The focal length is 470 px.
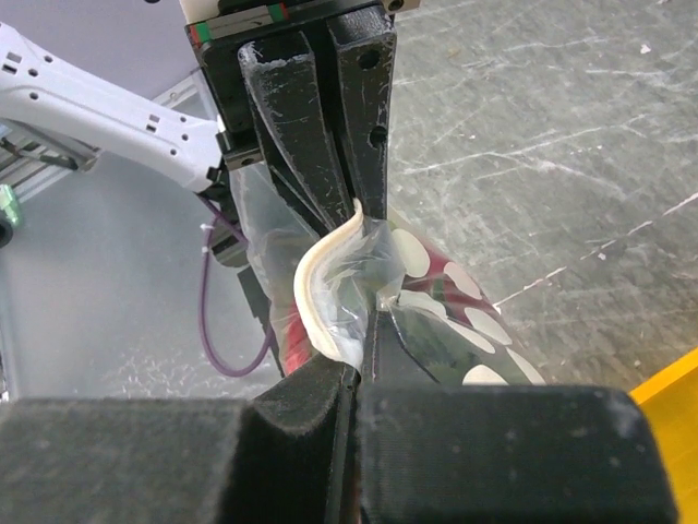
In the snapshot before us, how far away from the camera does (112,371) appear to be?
0.642 metres

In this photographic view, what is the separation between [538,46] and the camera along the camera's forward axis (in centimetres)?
56.7

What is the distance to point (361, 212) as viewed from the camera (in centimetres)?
19.0

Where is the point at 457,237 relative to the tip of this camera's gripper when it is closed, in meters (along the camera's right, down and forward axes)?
(0.118, -0.046, 0.385)

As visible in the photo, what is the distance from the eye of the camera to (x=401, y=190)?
22.64 inches

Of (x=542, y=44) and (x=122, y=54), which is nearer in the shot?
(x=542, y=44)

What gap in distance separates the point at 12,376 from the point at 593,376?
75.9 cm

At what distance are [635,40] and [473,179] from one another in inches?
9.94

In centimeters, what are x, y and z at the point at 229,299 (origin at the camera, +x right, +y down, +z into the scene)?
(-14.8, 4.7, 60.9)

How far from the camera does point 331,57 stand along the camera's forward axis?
16.0 centimetres

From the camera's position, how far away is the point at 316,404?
75mm

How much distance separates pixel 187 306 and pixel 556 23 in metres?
0.591

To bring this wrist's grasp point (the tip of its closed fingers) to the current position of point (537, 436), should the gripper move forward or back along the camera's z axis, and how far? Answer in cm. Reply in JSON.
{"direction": "back", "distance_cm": 11.8}

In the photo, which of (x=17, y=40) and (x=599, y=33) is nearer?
(x=17, y=40)

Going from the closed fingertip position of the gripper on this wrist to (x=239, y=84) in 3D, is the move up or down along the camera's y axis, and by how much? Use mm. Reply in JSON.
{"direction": "up", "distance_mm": 80}

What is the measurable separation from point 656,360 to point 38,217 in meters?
0.869

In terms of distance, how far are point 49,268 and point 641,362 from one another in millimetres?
792

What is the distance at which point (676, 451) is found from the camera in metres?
0.403

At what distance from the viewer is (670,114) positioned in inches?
19.24

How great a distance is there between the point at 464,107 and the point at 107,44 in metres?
0.483

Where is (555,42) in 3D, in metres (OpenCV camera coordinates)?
(0.255, -0.271, 0.560)

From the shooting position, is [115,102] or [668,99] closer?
[115,102]

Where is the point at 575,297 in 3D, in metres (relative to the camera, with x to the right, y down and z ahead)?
(0.235, 0.037, 0.472)

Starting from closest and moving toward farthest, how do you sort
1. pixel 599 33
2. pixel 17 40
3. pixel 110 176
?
1. pixel 17 40
2. pixel 599 33
3. pixel 110 176

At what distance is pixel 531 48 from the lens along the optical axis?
569mm

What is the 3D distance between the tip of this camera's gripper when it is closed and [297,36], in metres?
0.092

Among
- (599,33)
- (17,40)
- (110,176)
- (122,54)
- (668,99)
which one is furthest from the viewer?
(110,176)
